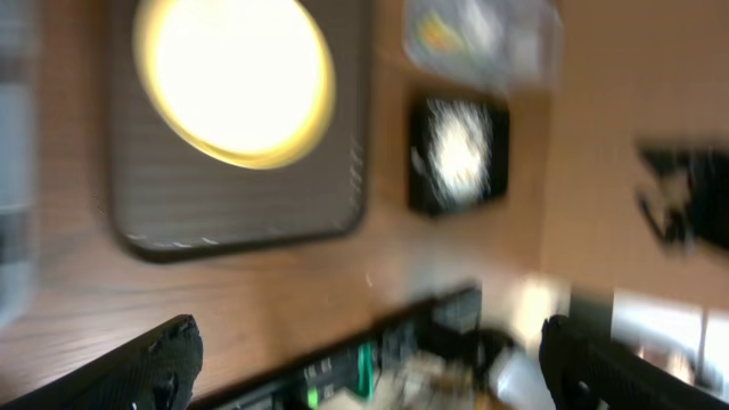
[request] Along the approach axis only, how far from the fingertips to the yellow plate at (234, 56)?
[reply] 32.3 centimeters
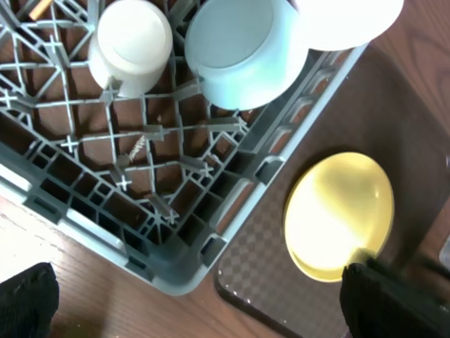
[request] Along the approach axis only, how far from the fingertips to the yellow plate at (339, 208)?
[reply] 31.2 centimeters
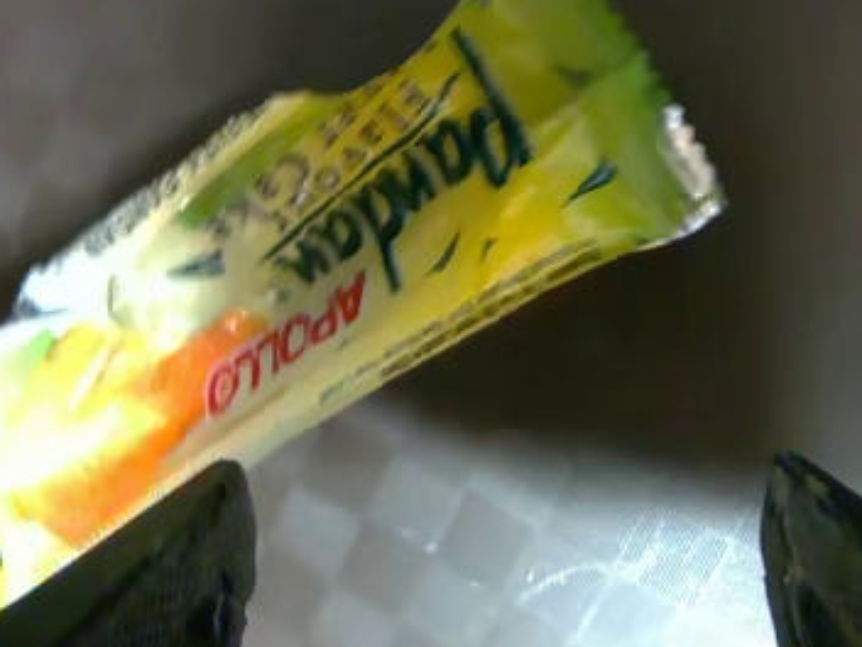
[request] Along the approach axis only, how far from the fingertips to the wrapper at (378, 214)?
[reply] 2.2 centimeters
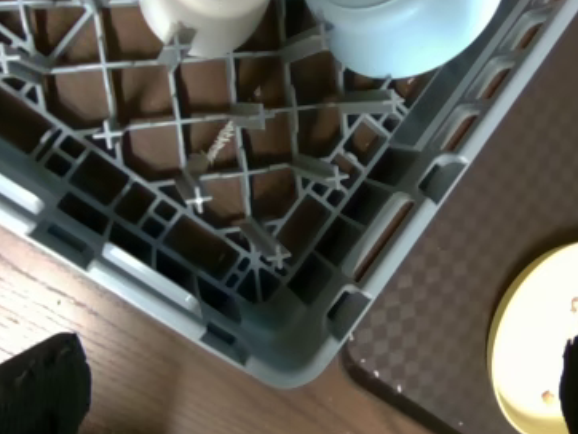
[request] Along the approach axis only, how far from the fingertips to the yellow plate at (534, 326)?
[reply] 27.9 centimeters
